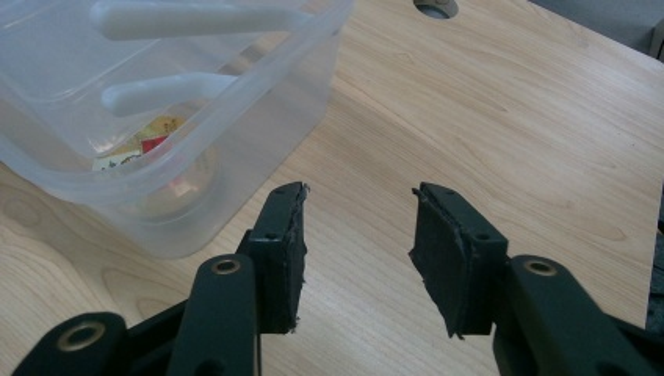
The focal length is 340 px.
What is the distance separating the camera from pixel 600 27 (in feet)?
4.63

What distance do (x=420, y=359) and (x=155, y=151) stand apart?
0.17 meters

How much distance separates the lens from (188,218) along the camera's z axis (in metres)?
0.21

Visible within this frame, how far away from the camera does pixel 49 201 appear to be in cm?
21.0

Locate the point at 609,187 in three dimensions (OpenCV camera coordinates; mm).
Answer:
(222, 0, 269)

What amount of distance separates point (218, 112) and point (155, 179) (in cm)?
3.5

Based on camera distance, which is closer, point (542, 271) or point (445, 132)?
point (542, 271)

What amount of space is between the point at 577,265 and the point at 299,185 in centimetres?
22.4

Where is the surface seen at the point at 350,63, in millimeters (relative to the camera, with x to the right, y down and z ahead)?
(17, -110, 302)

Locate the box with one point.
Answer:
[118,118]

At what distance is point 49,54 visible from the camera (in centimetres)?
26.4

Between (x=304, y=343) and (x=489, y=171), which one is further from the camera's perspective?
(x=489, y=171)

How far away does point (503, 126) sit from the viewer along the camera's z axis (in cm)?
28.7

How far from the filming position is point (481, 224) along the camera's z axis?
0.08 m

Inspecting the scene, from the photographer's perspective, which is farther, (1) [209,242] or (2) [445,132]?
(2) [445,132]

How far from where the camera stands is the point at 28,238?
0.20m

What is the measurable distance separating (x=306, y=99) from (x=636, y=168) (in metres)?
0.28

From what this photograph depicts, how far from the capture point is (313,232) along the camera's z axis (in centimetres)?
22.1
